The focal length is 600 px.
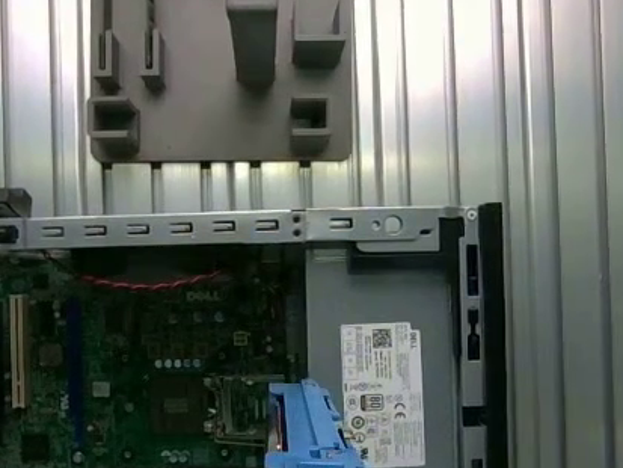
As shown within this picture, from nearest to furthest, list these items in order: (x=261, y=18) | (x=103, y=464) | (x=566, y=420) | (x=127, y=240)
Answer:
(x=127, y=240)
(x=261, y=18)
(x=103, y=464)
(x=566, y=420)

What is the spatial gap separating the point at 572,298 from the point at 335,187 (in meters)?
0.211

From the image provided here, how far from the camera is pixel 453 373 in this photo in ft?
1.045

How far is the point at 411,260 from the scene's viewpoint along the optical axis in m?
0.322

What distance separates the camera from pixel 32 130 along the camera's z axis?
18.73 inches

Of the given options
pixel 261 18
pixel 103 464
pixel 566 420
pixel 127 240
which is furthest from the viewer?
pixel 566 420

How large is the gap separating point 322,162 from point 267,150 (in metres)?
0.045

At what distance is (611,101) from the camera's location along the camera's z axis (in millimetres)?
508

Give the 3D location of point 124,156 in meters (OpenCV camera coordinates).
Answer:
(-0.148, -0.061, 0.470)

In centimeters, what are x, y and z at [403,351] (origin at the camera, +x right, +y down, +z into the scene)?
(4.9, 6.3, 31.9)

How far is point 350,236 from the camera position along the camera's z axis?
0.308 meters

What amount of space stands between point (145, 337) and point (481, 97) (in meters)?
0.330

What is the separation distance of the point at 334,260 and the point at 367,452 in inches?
4.09

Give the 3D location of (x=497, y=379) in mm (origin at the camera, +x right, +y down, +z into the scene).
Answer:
(95, 75, 309)

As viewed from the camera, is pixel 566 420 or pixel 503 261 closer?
pixel 503 261

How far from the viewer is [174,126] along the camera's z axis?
475mm

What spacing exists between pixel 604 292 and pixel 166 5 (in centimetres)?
41.9

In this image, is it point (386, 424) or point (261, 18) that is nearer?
point (386, 424)

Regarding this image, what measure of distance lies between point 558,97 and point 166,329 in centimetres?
36.6

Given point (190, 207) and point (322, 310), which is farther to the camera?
point (190, 207)

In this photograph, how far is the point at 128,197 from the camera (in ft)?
1.559

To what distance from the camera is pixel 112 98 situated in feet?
1.423

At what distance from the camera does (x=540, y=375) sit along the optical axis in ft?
1.589
